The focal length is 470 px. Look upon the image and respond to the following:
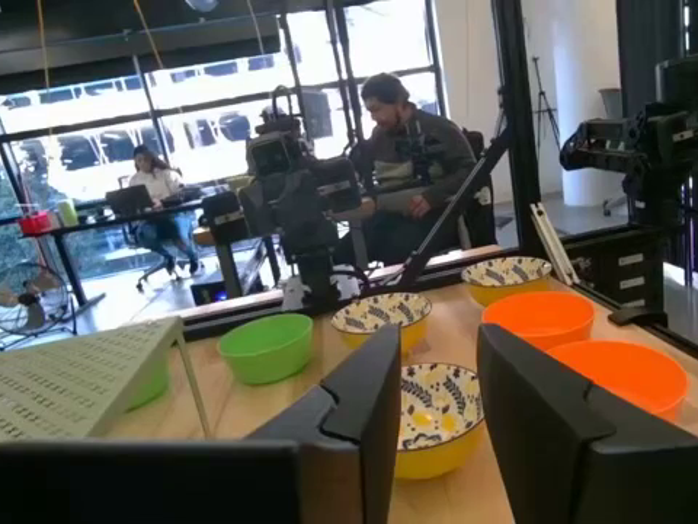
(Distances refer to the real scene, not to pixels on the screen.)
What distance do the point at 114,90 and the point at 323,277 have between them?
404.2 cm

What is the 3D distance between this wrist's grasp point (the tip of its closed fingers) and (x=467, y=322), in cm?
53.0

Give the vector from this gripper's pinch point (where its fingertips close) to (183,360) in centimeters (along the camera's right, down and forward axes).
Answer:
(-16.9, 6.9, 33.3)

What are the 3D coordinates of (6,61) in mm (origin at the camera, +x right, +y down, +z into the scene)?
(-2674, -1573, 4002)

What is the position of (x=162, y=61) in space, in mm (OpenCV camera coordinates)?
(-1516, -1640, 4039)

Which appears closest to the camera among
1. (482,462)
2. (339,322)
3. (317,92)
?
(482,462)

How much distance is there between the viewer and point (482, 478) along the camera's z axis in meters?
0.343

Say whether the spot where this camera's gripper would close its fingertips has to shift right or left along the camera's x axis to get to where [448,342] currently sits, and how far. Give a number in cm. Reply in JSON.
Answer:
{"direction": "right", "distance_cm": 10.2}

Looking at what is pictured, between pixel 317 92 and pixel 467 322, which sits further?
pixel 317 92

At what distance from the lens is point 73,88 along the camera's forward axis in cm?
404.4

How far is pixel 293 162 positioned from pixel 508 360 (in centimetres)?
54.8

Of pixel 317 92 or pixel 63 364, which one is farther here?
pixel 317 92

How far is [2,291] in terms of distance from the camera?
401.2 centimetres

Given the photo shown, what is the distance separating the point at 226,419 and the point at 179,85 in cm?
411.2

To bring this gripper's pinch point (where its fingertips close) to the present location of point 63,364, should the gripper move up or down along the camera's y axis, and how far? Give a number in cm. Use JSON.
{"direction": "down", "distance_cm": 5.6}

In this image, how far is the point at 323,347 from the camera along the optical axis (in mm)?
636

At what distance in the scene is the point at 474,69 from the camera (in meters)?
3.890

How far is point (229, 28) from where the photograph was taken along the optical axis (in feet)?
13.206

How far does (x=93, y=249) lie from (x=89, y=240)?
0.253 feet

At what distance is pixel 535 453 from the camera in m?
0.070

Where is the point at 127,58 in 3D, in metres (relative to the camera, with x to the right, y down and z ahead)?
(-1.782, -1.646, 4.023)

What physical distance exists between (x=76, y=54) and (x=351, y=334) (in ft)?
14.562

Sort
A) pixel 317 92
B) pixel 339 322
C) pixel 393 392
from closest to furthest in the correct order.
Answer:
pixel 393 392 < pixel 339 322 < pixel 317 92

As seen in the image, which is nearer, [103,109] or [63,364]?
[63,364]

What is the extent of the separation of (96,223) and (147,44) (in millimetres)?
1510

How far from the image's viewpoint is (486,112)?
3956 millimetres

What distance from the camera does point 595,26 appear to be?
3.175 m
